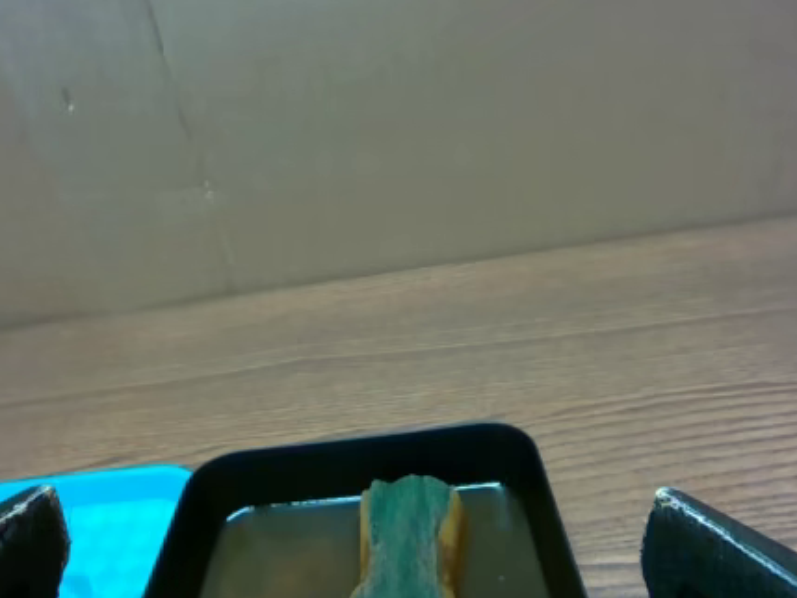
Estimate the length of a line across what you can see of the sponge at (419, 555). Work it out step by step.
Actual span ≈ 4.4 cm
Edges: (360, 554), (457, 556)
Span in the image = √((457 - 360)² + (556 - 554)²) = 97 px
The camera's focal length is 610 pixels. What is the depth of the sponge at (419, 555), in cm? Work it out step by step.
Depth = focal length · actual span / span in the image = 610 · 4.4 / 97 = 27.7 cm
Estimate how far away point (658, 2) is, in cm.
49.8
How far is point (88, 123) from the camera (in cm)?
57.0
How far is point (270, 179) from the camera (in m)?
0.590
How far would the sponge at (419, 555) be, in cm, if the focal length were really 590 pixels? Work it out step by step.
Depth = focal length · actual span / span in the image = 590 · 4.4 / 97 = 26.8 cm
